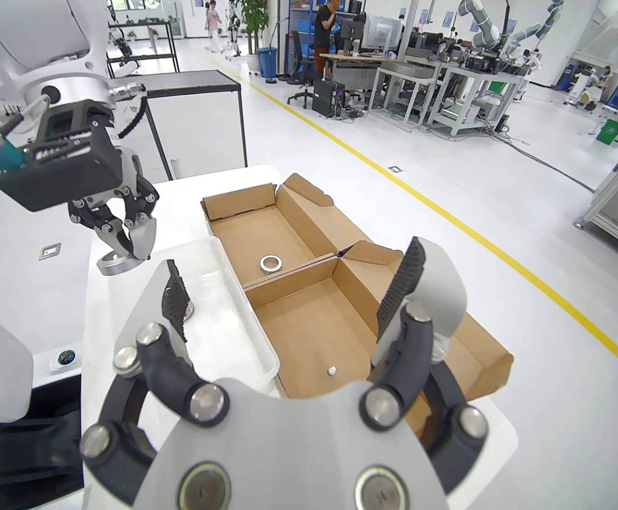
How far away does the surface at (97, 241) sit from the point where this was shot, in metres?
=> 0.58 m.
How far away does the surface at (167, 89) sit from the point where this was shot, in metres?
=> 0.86 m.
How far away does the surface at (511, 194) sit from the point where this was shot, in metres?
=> 2.19 m.
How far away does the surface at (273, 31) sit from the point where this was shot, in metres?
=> 4.83 m.
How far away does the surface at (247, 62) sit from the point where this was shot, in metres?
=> 5.31 m.
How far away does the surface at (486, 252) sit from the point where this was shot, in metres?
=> 1.60 m.
